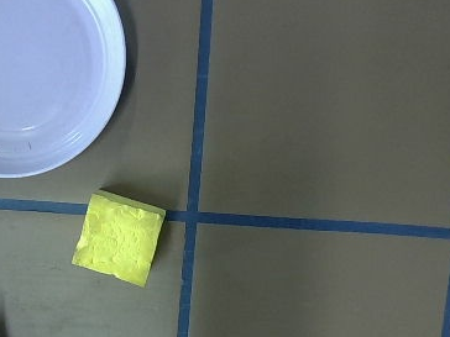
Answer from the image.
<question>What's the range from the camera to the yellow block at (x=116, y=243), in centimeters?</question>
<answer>44.8</answer>
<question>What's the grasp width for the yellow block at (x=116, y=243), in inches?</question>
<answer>2.3</answer>
